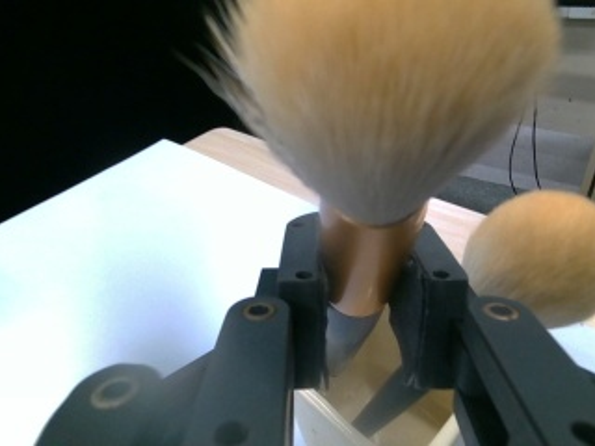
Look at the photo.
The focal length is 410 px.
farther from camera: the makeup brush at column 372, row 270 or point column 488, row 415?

the makeup brush at column 372, row 270

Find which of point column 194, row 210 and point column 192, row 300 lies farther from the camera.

point column 194, row 210

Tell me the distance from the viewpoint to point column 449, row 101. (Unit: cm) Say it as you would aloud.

six centimetres

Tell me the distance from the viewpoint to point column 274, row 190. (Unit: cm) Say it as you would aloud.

forty-eight centimetres

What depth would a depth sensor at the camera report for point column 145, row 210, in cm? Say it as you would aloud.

forty-nine centimetres

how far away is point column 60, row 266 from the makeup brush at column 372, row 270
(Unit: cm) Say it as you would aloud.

forty-four centimetres

